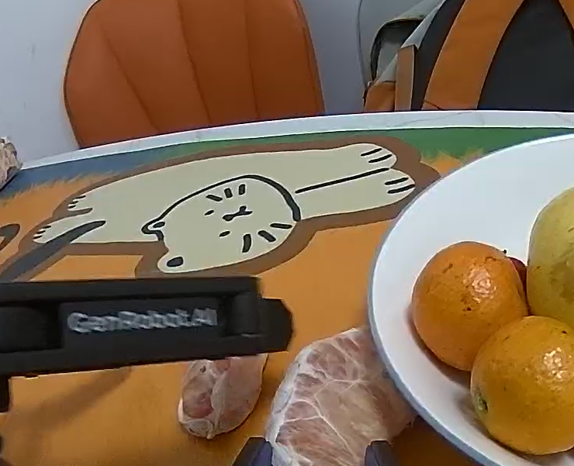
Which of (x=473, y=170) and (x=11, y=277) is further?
(x=11, y=277)

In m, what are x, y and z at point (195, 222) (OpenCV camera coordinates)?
(-0.061, -0.008, 0.383)

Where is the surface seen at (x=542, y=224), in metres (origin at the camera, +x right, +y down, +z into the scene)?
(0.084, -0.005, 0.178)

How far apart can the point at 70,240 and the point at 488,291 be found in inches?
13.64

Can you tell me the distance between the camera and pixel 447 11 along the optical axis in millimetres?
666

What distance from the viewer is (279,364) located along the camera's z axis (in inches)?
9.40

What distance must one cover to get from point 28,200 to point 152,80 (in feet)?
1.85

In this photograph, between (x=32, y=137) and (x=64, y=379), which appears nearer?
(x=64, y=379)

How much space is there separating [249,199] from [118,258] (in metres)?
0.10

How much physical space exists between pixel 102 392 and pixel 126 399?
0.02 metres

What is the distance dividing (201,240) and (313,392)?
0.726 feet

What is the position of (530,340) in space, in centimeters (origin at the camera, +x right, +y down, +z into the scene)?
(6.5, 2.8, 14.3)

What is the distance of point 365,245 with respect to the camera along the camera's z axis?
300 millimetres

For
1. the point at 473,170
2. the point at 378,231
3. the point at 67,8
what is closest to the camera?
the point at 473,170

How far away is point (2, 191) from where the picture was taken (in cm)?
62.6

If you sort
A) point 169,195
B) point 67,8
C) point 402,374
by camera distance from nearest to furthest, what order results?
1. point 402,374
2. point 169,195
3. point 67,8

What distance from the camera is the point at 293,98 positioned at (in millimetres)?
997

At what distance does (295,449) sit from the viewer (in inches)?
5.23

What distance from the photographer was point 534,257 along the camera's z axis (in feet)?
0.58

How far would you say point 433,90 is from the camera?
2.030 ft

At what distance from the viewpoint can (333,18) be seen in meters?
1.03

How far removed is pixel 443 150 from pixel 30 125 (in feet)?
2.77
